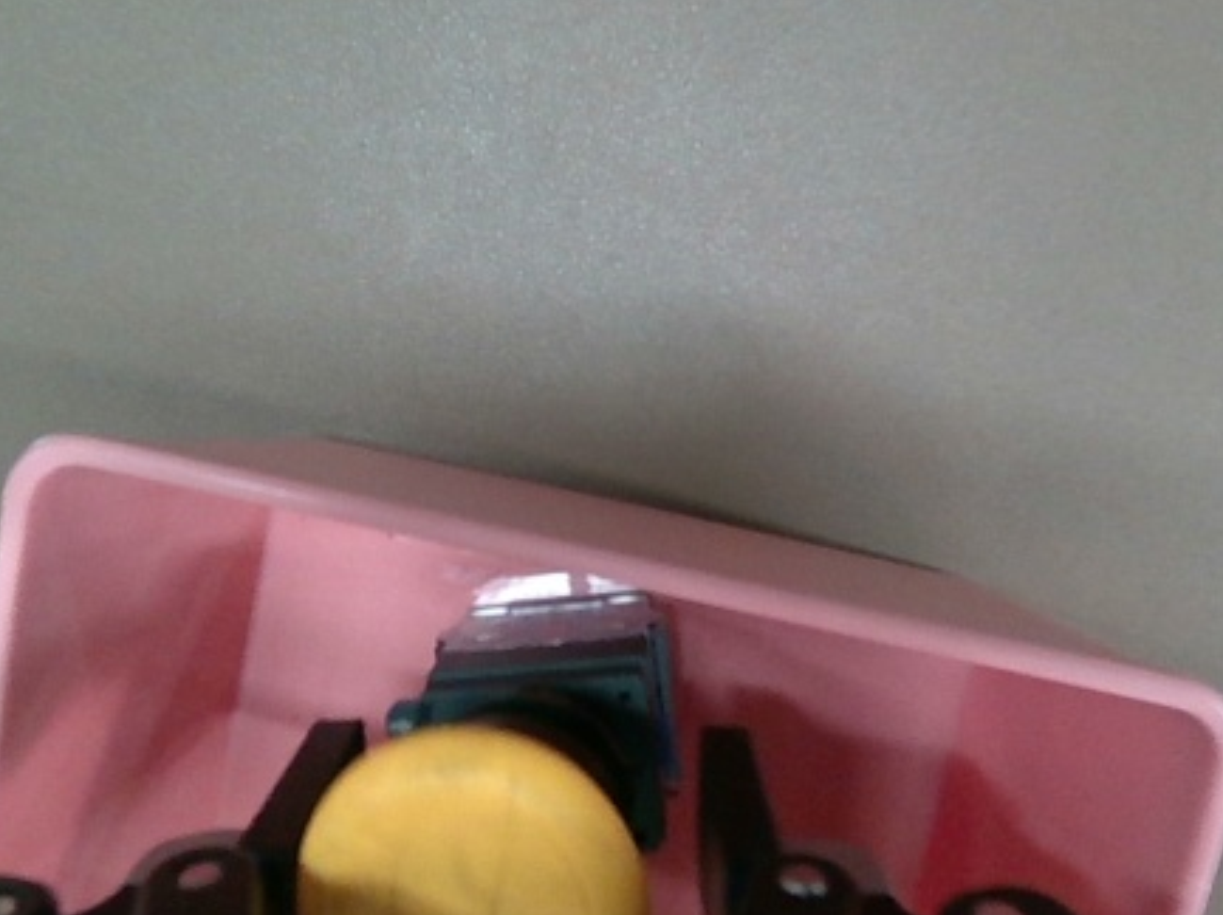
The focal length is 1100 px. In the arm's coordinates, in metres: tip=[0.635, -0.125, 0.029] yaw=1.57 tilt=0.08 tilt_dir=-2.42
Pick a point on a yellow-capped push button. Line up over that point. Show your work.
Yellow-capped push button: pixel (473, 888)
Spot straight below the gripper: (536, 789)
Offset right in the image ≈ -0.001 m
Offset up in the image ≈ 0.011 m, ignoring height (the point only appears below the landing spot because of the viewpoint)
Image right, in the arm's axes = (cos(yaw), sin(yaw)) = (cos(1.57), sin(1.57)) = (0.001, 1.000)
Image up, in the arm's axes = (-sin(yaw), cos(yaw)) = (-1.000, 0.001)
Move = offset right · image right + offset up · image up = -0.001 · (0.001, 1.000) + 0.011 · (-1.000, 0.001) = (-0.011, -0.001) m
Goal = tip + move = (0.635, -0.125) + (-0.011, -0.001) = (0.624, -0.126) m
Length of the move = √((-0.011)² + (-0.001)²) = 0.011 m
Lined up already (within 0.02 m)? 0.011 < 0.02, so yes
